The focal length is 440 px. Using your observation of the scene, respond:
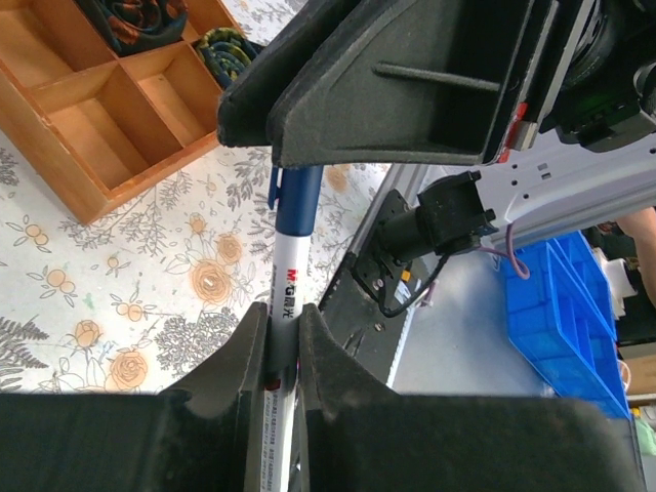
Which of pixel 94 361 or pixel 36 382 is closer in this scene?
pixel 36 382

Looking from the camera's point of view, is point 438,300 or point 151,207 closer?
point 151,207

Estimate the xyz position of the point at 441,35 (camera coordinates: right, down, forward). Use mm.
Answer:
(32, -60, 128)

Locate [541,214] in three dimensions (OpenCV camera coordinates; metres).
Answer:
(0.372, -0.055, 0.805)

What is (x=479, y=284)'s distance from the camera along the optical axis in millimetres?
797

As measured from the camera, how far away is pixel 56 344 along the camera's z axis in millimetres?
276

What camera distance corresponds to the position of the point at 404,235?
0.572 meters

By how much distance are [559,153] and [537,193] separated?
4.4 centimetres

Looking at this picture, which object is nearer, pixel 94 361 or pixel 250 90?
pixel 250 90

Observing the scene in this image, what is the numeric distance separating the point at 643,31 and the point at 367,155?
0.184m

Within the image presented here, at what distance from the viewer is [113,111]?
358 mm

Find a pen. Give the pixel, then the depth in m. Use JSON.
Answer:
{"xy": [285, 292], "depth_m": 0.126}

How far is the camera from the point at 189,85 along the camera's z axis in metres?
0.419

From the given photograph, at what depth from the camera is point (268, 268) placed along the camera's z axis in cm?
44.4

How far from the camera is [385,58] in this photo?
4.55 inches

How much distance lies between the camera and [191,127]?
16.76 inches

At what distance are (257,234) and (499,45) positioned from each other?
341 mm

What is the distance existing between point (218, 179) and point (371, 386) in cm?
38.5

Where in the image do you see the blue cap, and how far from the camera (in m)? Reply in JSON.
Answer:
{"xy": [296, 200], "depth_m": 0.121}
